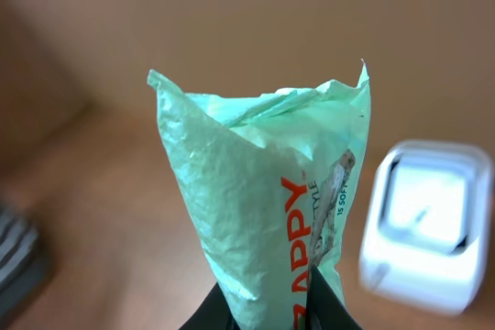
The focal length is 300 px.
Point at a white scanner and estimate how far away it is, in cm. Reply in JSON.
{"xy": [422, 265], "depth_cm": 24.6}
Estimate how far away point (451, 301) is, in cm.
25.9
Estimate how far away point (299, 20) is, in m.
0.30
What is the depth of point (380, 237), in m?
0.27
